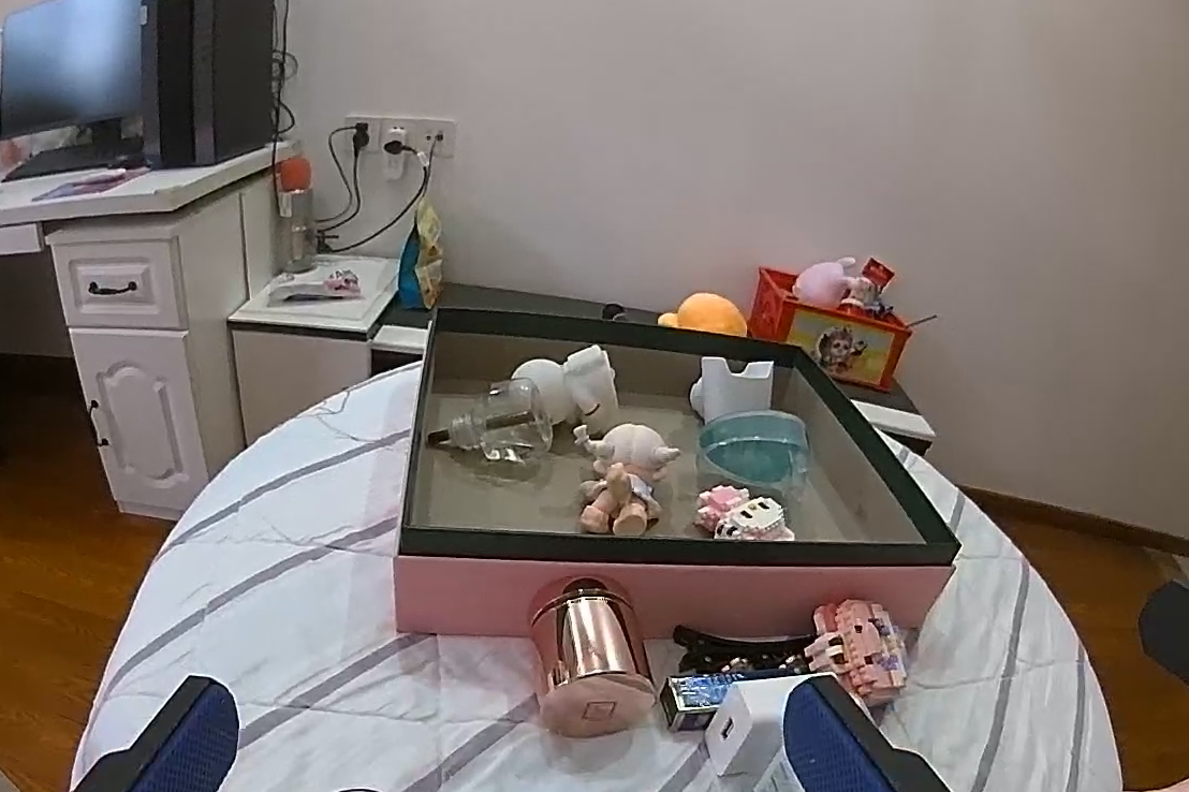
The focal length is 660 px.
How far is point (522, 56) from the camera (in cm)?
118.9
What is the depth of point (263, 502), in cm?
34.4
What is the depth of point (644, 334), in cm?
45.8
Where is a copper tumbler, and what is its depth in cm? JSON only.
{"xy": [588, 644], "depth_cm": 24.2}
